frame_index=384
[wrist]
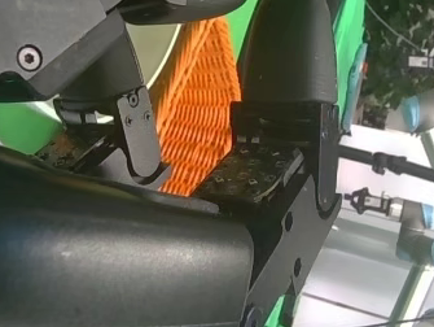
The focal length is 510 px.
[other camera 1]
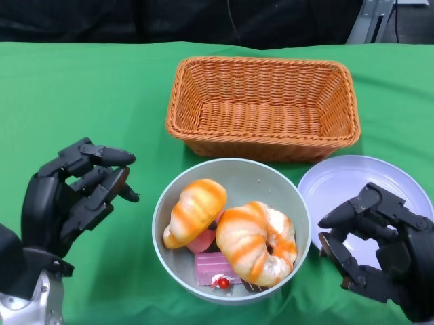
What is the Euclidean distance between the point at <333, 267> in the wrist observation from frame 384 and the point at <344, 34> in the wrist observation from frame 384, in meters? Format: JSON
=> {"answer_m": 1.09}
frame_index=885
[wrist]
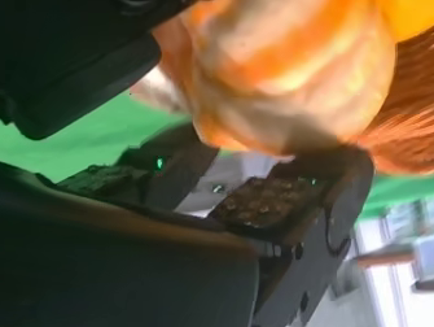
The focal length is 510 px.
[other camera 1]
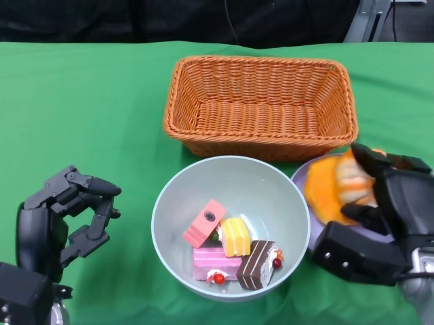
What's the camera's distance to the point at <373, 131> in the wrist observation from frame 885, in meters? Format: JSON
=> {"answer_m": 0.18}
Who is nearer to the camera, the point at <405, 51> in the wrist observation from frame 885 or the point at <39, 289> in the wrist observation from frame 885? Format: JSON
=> {"answer": "point at <39, 289> in the wrist observation from frame 885"}
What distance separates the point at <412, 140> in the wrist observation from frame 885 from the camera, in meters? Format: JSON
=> {"answer_m": 0.31}
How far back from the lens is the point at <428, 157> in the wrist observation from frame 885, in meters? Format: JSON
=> {"answer_m": 0.32}
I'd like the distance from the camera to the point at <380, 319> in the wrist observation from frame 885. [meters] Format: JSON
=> {"answer_m": 1.37}
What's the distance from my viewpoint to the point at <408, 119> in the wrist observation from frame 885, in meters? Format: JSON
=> {"answer_m": 0.17}
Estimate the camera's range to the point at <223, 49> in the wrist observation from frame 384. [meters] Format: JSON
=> {"answer_m": 0.48}
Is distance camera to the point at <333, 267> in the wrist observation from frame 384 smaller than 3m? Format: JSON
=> {"answer": true}
